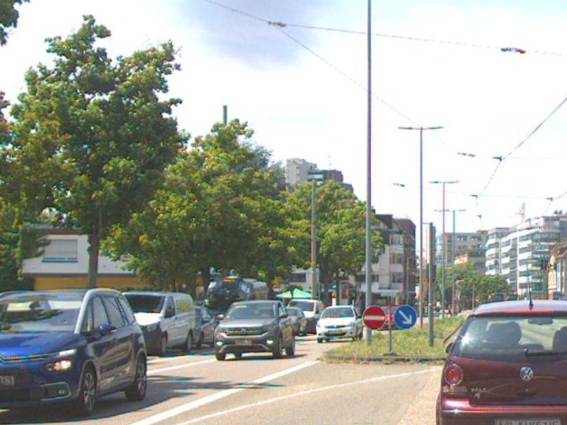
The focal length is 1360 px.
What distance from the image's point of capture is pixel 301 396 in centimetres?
2155

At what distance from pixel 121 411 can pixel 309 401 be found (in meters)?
2.84

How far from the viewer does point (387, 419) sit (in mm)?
17375

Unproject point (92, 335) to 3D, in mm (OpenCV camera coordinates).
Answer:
(-2557, 1595, 19011)

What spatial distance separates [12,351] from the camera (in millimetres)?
18389

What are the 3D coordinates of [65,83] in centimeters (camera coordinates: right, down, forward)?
(-709, -402, 4699)

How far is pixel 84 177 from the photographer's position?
4396cm

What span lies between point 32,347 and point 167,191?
36.0 meters

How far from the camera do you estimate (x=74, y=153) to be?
4511cm

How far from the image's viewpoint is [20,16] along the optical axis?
25918 mm

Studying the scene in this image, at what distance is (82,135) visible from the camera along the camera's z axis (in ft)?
151

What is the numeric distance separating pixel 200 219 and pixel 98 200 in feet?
35.5

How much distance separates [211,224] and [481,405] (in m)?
45.8

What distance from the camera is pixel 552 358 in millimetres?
10596

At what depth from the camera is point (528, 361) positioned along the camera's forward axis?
10596 mm

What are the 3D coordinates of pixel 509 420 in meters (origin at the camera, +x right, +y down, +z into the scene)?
(1.76, 1.56, 10.55)
